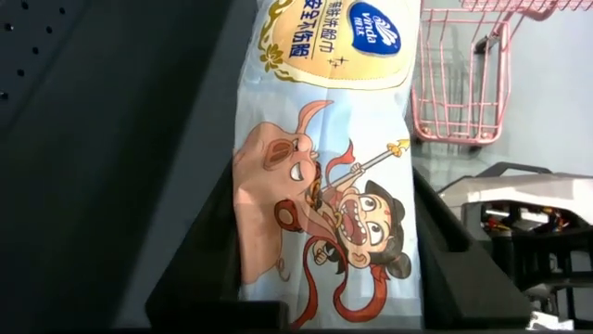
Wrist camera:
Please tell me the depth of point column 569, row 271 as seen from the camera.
Somewhere near 75.1 cm.
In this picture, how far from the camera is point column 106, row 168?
Around 24.0 cm.
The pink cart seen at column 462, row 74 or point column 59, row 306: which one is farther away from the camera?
The more distant is the pink cart seen at column 462, row 74.
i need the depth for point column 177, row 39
Its depth is about 28.2 cm.
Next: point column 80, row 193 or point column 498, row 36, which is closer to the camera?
The closer one is point column 80, row 193.
